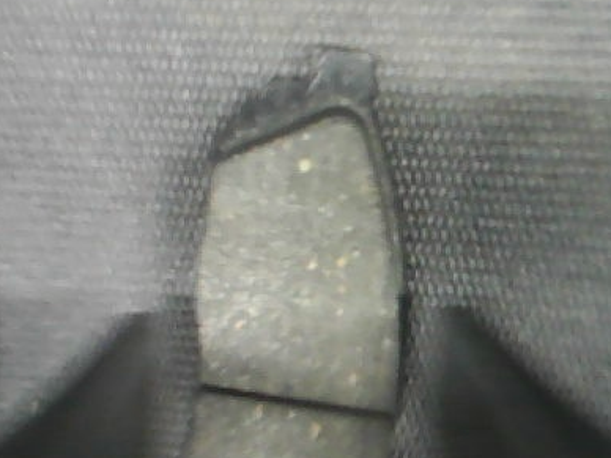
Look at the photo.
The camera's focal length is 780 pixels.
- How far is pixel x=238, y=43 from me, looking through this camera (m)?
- About 0.130 metres from the camera.
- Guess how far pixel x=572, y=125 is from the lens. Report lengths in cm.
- About 13.1 centimetres.
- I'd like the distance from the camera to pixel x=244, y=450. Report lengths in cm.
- It's 12.7 centimetres away.
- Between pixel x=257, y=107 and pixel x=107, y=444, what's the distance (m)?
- About 0.064 metres apart.
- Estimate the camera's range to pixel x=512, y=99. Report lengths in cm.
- Roughly 13.0 centimetres from the viewpoint.
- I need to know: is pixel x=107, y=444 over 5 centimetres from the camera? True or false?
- True
